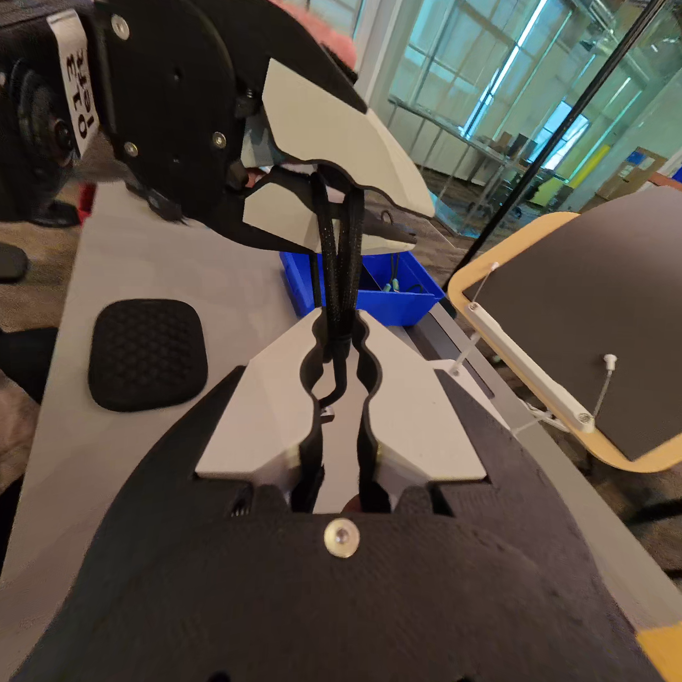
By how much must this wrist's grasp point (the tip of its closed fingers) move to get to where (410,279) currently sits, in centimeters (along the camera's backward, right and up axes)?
(-52.4, 16.4, 13.1)

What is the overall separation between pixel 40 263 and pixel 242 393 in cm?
183.9

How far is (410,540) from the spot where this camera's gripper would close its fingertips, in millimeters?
115

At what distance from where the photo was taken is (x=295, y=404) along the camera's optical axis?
81 millimetres

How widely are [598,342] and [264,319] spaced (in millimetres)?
493

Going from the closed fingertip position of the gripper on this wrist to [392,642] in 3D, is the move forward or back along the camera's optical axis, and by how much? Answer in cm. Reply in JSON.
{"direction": "back", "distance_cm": 11.3}

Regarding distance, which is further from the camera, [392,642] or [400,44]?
[400,44]

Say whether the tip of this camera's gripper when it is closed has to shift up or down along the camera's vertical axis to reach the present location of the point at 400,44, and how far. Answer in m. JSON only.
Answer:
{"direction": "up", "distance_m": 4.169}

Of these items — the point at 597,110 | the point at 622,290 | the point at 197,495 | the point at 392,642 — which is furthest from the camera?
the point at 597,110

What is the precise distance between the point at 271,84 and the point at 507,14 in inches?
270.39

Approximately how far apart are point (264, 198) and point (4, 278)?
0.45 meters

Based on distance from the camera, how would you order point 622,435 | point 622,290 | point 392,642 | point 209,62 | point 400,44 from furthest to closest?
point 400,44 → point 622,290 → point 622,435 → point 209,62 → point 392,642

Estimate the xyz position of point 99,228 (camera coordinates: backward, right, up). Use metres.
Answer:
(-0.523, -0.441, 0.206)

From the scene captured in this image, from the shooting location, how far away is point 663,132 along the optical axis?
3665 mm

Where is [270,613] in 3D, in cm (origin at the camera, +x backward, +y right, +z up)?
(-4.1, -1.0, -3.9)

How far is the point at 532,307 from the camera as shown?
1.350 ft

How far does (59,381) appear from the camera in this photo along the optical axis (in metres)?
0.33

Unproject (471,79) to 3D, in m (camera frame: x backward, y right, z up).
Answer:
(-4.810, 2.188, 4.398)

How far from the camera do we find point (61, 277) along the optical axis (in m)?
1.28

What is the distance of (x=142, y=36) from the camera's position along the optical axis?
0.342 ft

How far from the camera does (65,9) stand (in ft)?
0.30

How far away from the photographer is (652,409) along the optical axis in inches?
12.87

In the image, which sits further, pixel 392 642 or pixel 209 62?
pixel 209 62

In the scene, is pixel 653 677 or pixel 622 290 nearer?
pixel 653 677

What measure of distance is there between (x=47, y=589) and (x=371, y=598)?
342 mm

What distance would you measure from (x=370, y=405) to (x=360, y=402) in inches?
15.37

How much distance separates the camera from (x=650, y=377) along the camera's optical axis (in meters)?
0.34
